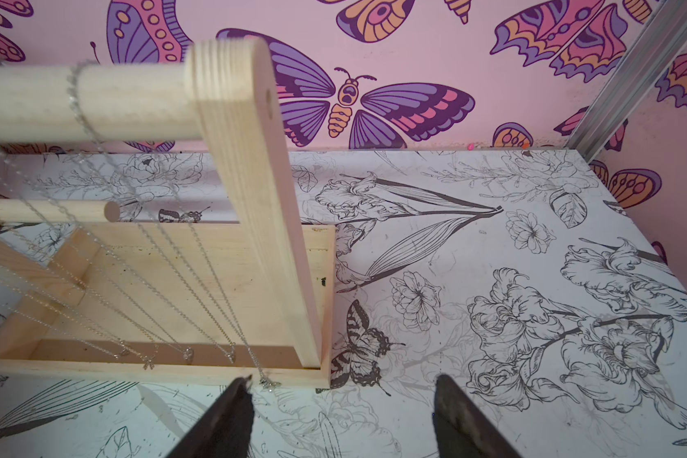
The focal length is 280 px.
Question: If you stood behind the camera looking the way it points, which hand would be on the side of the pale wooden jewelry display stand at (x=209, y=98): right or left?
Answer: left

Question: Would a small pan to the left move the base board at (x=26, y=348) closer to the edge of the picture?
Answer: no

